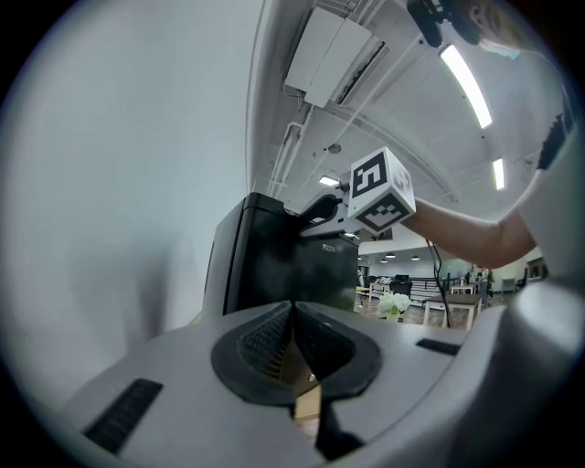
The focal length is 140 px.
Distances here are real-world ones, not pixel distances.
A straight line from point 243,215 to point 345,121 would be 2.7 meters long.
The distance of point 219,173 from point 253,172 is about 1.9 meters.
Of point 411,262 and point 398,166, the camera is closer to point 398,166.
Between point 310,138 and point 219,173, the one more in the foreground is point 219,173.
